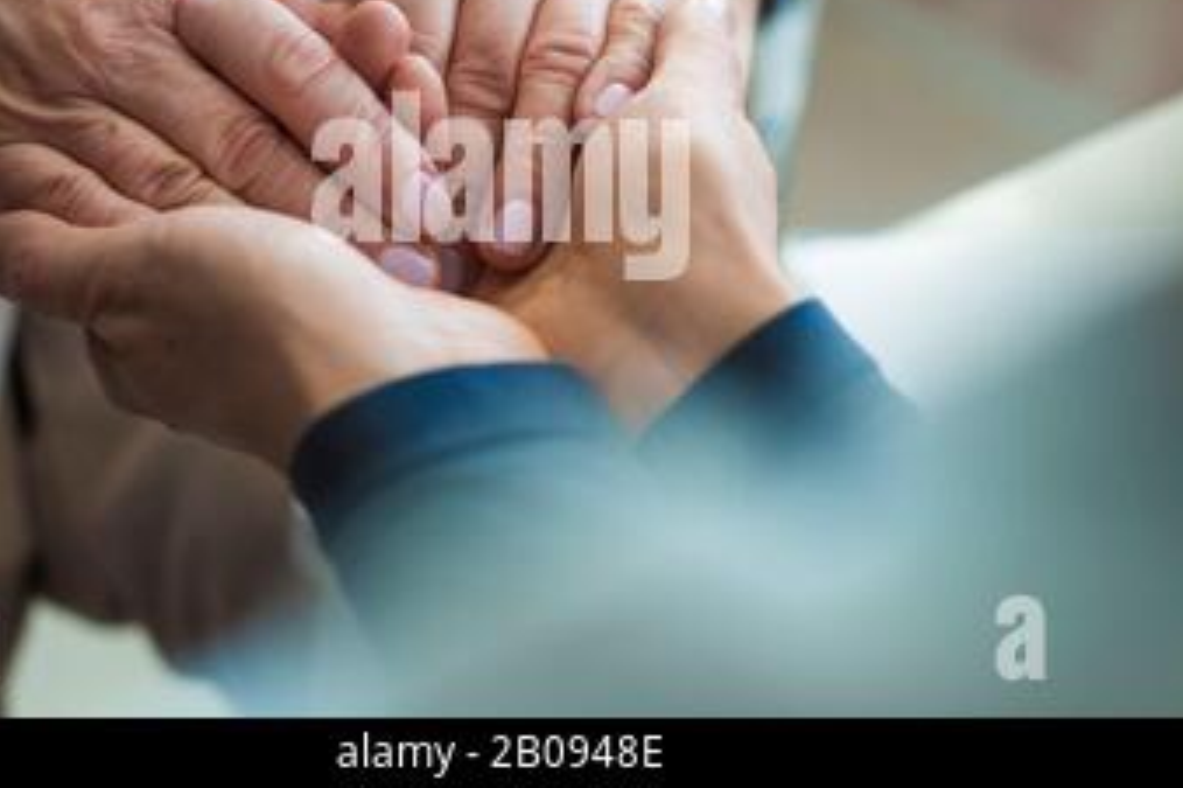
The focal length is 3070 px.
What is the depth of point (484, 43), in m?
0.954
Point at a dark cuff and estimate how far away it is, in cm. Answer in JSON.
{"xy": [439, 429], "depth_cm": 78.5}
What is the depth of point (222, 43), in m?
0.904
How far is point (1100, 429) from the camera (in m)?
0.693
